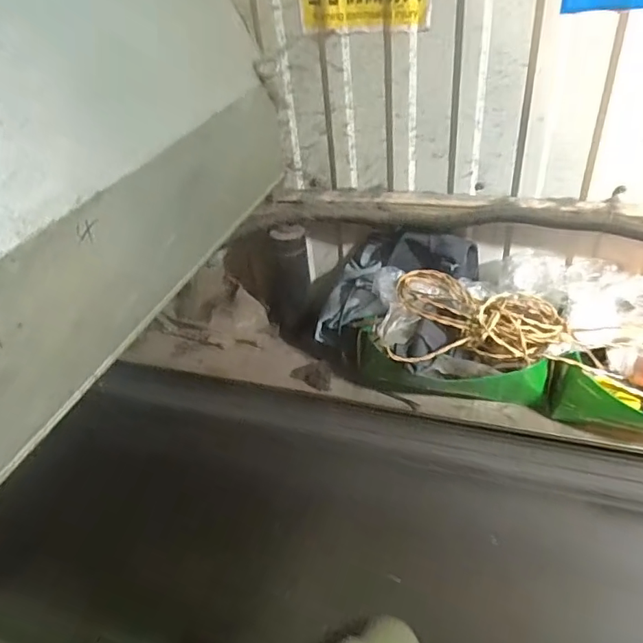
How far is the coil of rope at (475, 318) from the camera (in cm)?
84.8
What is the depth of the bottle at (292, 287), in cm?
106.5
